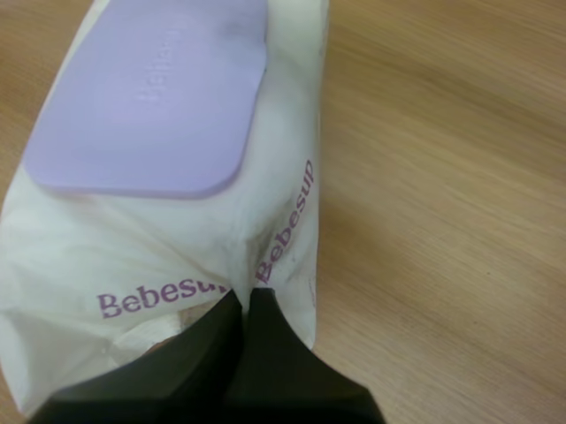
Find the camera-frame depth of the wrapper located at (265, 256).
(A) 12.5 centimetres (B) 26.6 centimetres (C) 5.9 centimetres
(A) 12.5 centimetres
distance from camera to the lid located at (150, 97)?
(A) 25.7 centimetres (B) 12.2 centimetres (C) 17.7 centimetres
(B) 12.2 centimetres
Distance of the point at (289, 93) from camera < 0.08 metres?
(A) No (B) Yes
(A) No
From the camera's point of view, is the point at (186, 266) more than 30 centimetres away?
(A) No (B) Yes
(A) No
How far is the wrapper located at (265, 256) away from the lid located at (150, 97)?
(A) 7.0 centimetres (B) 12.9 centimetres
(A) 7.0 centimetres
